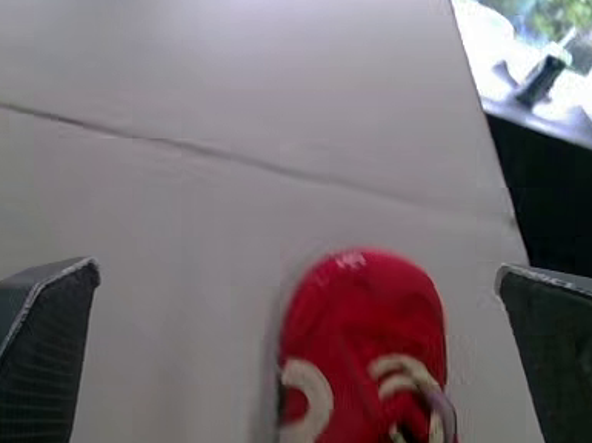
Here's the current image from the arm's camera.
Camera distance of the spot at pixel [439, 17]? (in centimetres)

55.7 centimetres

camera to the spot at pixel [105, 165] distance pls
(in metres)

0.308 metres

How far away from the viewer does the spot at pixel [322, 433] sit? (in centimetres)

22.4 centimetres

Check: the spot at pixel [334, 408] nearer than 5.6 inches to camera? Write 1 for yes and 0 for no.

0

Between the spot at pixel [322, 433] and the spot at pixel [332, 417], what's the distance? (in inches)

0.3 inches

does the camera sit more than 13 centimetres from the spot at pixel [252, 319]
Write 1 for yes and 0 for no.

1

